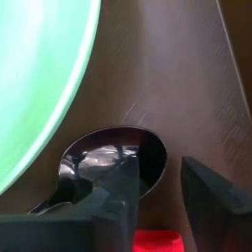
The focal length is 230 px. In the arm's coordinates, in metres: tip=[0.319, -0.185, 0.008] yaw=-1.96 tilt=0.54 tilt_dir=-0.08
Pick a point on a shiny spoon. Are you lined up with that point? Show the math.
Shiny spoon: at (112, 157)
Going straight down, the gripper lands at: (160, 164)
Offset right in the image ~ -0.027 m
Offset up in the image ~ 0.004 m
Image right, in the arm's axes = (cos(yaw), sin(yaw)) = (cos(-1.96), sin(-1.96)) = (-0.379, -0.925)
Image up, in the arm's axes = (-sin(yaw), cos(yaw)) = (0.925, -0.379)
Move = offset right * image right + offset up * image up = -0.027 * (-0.379, -0.925) + 0.004 * (0.925, -0.379) = (0.014, 0.023) m
Target = tip + move = (0.319, -0.185) + (0.014, 0.023) = (0.333, -0.162) m
Length of the move = sqrt(0.014**2 + 0.023**2) = 0.027 m
Lined up (within 0.02 m)? 0.027 >= 0.02, so no
